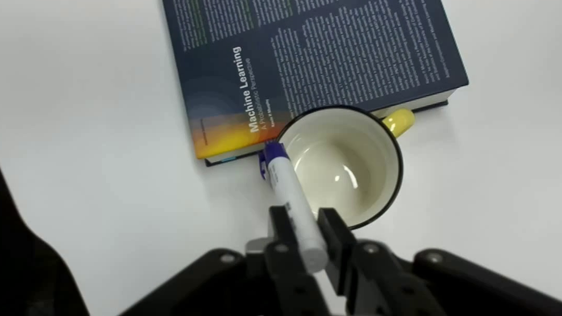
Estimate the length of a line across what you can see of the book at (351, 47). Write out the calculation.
Actual span ≈ 23.7 cm
Opposite edges: (180, 84), (449, 26)
Span in the image = √((449 - 180)² + (84 - 26)²) = 275 px
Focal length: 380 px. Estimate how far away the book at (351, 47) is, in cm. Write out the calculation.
Distance from the camera = focal length × actual span / span in the image = 380 × 23.7 / 275 = 32.7 cm
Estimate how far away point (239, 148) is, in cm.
34.8
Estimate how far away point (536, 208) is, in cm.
33.0
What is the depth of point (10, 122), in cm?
45.0
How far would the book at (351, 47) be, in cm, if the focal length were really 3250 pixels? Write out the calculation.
Distance from the camera = focal length × actual span / span in the image = 3250 × 23.7 / 275 = 280.1 cm
